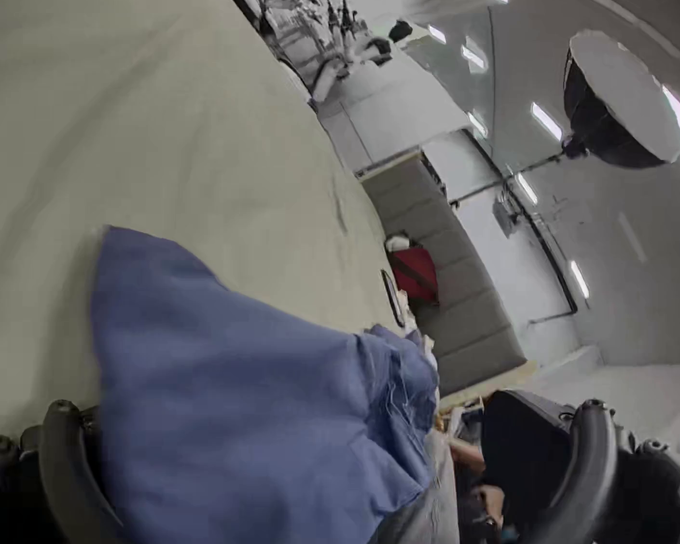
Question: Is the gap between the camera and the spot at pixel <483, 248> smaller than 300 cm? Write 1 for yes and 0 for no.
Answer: 0

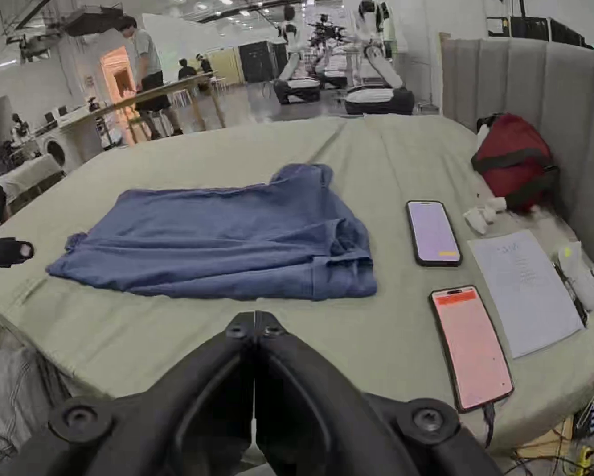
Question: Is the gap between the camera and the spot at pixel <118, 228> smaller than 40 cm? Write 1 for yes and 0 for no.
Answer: 0

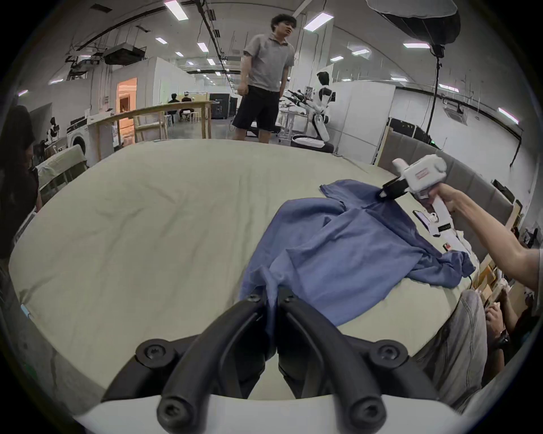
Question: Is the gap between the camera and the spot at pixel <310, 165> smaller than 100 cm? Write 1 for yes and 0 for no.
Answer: 1

